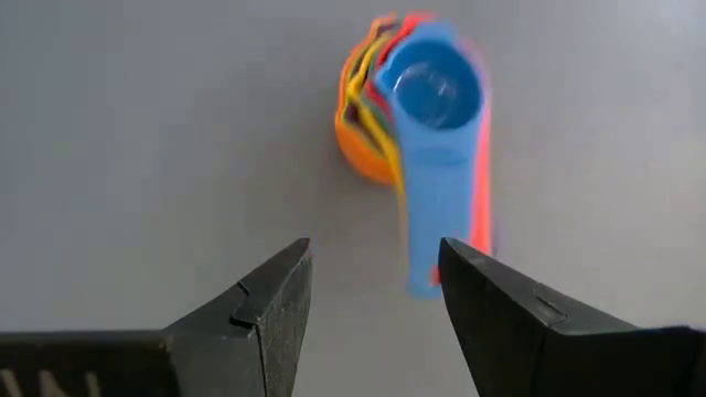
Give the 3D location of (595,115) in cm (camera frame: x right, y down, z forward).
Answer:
(19.1, -6.7, 28.0)

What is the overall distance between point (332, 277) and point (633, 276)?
0.220 m

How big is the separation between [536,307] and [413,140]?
115mm

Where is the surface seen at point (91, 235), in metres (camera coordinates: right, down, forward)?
(-0.148, 0.020, 0.201)

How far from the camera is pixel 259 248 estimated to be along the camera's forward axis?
216 mm

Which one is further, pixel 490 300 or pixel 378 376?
pixel 378 376

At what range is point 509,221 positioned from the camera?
0.249 meters

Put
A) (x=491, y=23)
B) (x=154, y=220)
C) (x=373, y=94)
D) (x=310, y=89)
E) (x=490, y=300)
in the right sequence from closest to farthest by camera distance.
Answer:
(x=490, y=300)
(x=373, y=94)
(x=154, y=220)
(x=310, y=89)
(x=491, y=23)

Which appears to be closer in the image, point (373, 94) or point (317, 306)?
point (373, 94)

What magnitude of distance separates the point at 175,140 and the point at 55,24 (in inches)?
4.06

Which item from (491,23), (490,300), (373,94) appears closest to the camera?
(490,300)

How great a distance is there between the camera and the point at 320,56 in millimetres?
247

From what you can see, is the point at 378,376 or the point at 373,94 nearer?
the point at 373,94

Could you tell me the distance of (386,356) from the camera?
21.7cm

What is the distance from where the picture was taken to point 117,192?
0.208m

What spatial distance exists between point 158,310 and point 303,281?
152 millimetres

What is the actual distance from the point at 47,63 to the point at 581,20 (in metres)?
0.389

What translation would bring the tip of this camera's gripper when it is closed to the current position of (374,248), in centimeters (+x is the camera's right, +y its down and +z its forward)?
(0.3, 1.2, 11.9)

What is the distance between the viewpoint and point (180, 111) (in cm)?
22.3

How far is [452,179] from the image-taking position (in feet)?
0.567

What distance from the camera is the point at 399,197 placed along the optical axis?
0.780 ft

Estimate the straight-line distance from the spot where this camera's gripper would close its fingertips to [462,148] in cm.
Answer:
8.8

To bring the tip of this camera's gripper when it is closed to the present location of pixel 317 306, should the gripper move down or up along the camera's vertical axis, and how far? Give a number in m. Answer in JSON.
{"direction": "down", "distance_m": 0.045}

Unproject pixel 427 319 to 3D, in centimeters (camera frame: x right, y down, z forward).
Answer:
(4.7, 7.5, 22.6)

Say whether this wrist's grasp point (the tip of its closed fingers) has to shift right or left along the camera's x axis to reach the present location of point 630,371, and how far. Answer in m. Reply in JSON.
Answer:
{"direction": "right", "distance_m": 0.023}

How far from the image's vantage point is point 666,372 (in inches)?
1.51

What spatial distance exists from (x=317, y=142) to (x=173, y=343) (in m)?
0.205
